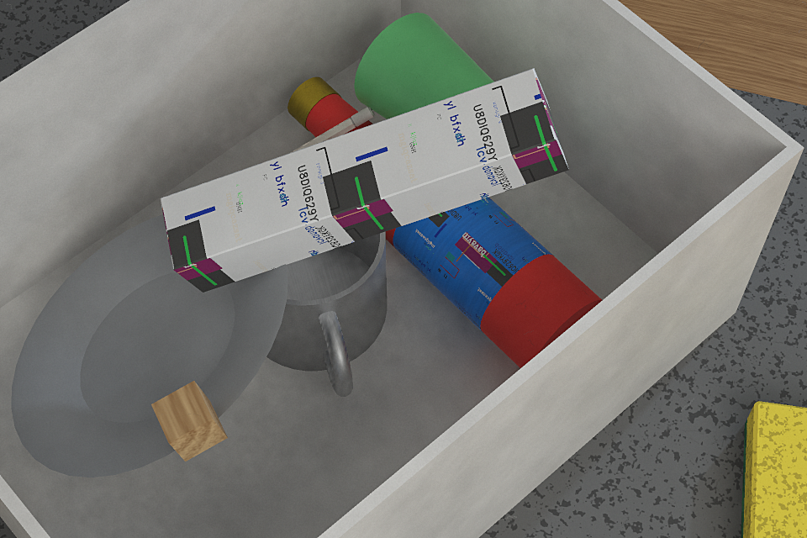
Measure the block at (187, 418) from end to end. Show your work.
True span: about 3.2 cm
Endpoints: (173, 393), (205, 450)
Span in the image = sqrt((205 - 173)^2 + (450 - 393)^2) = 65 px
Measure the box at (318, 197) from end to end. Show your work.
True span: about 20.3 cm
Endpoints: (170, 248), (552, 118)
Span in the image = sqrt((552 - 170)^2 + (248 - 118)^2) = 404 px
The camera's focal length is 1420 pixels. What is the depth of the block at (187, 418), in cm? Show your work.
Depth = focal length * true span / span in the image = 1420 * 3.2 / 65 = 69.9 cm
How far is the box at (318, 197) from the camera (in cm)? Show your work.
Depth = focal length * true span / span in the image = 1420 * 20.3 / 404 = 71.4 cm
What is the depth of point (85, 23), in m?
0.97
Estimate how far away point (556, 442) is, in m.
0.76
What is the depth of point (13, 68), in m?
0.95
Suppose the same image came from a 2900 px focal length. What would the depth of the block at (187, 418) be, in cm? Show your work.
Depth = focal length * true span / span in the image = 2900 * 3.2 / 65 = 142.8 cm
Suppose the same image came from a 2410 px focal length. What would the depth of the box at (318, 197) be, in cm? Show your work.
Depth = focal length * true span / span in the image = 2410 * 20.3 / 404 = 121.1 cm
